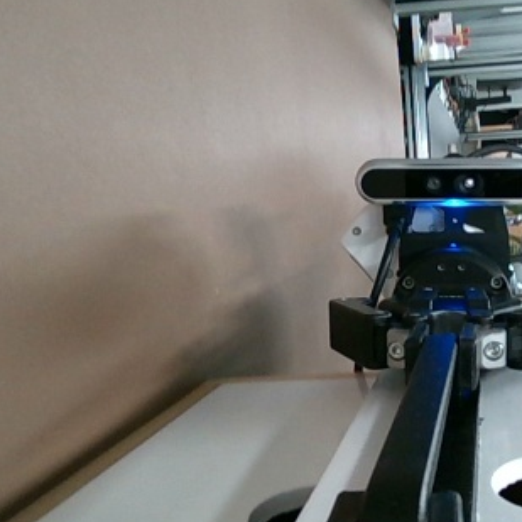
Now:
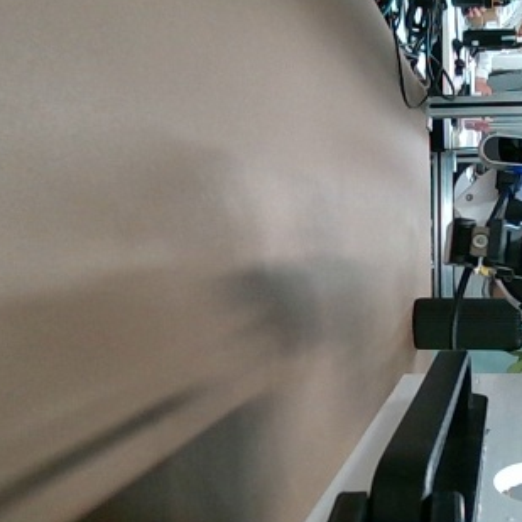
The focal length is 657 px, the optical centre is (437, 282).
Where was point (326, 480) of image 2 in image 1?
[301, 351]
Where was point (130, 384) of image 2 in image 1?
[39, 152]
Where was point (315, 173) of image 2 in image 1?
[263, 13]
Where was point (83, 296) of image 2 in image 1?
out of view
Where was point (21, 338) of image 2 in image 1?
out of view
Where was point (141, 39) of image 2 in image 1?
out of view
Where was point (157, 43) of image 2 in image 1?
out of view
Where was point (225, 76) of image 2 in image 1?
out of view
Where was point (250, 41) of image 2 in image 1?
out of view
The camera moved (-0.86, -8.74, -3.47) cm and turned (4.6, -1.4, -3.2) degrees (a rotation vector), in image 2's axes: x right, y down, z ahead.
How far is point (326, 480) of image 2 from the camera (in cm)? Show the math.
In image 1: (301, 351)
Lens distortion: small
With the camera's turn undone = (301, 351) rotated by (-4.6, 1.4, 3.2) degrees = (311, 397)
Parallax in y = 397 - 480 = -83 px
Pixels from centre = 397 - 282 = 115 px
Depth = (focal length * move down - pixels from centre * move ahead) / parallax = (657 * (-8.74) - 115 * (-3.47)) / (-83) = (-5742.18 - (-399.05)) / (-83) = -5343.13 / (-83) = 64.4 cm
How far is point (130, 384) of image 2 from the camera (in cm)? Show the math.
In image 1: (39, 152)
Lens distortion: small
With the camera's turn undone = (39, 152) rotated by (-4.6, 1.4, 3.2) degrees = (72, 187)
Parallax in y = 187 - 384 = -197 px
Pixels from centre = 187 - 282 = -95 px
Depth = (focal length * move down - pixels from centre * move ahead) / parallax = (657 * (-8.74) - (-95) * (-3.47)) / (-197) = (-5742.18 - 329.65) / (-197) = -6071.83 / (-197) = 30.8 cm
